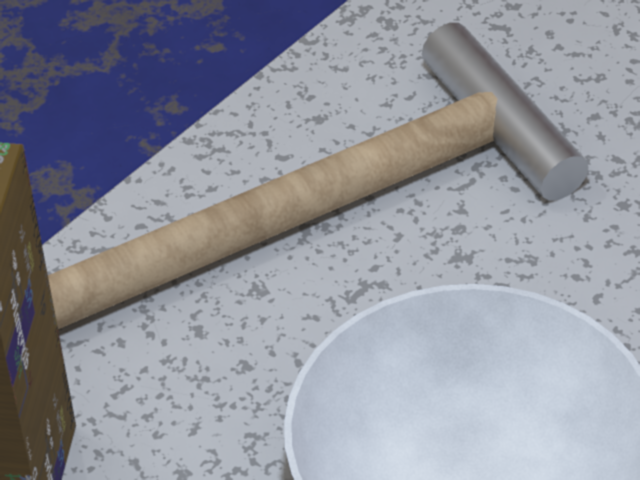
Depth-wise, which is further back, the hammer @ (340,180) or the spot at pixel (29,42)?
the spot at pixel (29,42)

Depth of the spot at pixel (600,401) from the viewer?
1.007 metres

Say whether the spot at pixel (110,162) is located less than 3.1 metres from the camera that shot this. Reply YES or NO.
YES

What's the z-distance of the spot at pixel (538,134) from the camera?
1.110 metres

